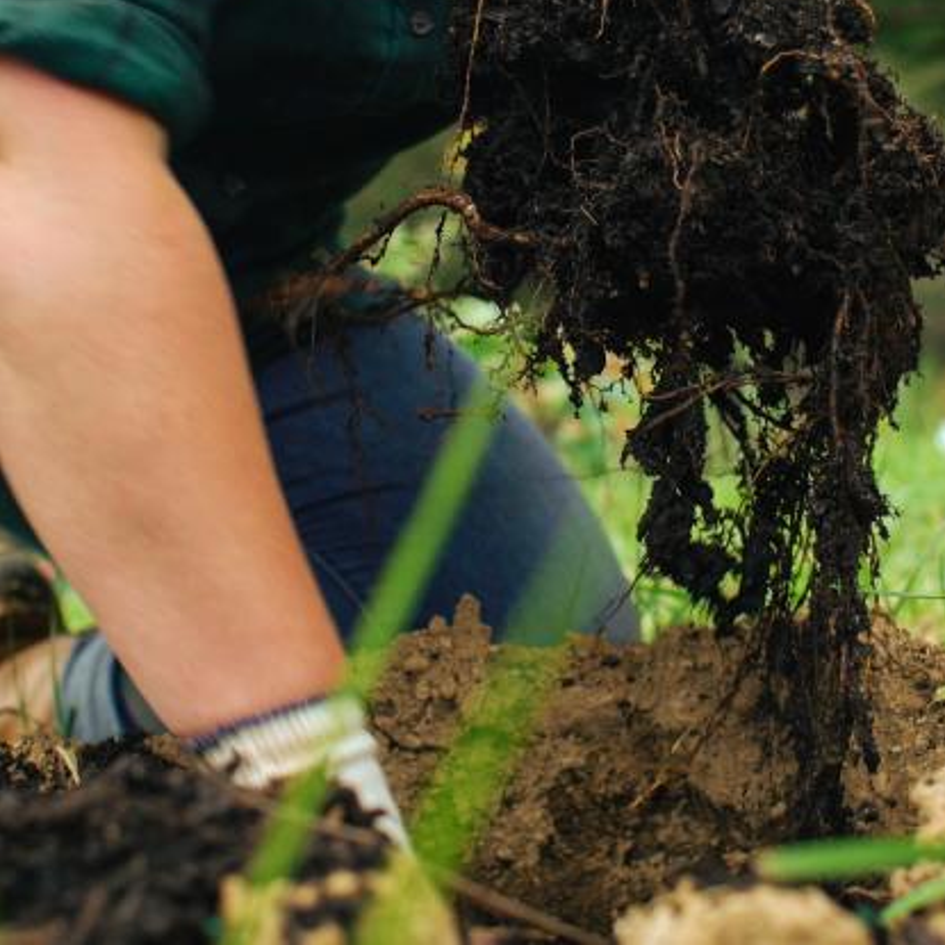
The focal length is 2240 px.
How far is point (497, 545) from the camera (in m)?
1.279
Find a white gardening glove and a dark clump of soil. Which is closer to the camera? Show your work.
White gardening glove: pixel (308, 752), depth ≈ 82.0 cm
Dark clump of soil: pixel (718, 258), depth ≈ 90.4 cm
Comparison: 82.0 < 90.4
Closer to the camera: white gardening glove
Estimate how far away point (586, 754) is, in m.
0.943
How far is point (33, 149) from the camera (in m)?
0.846
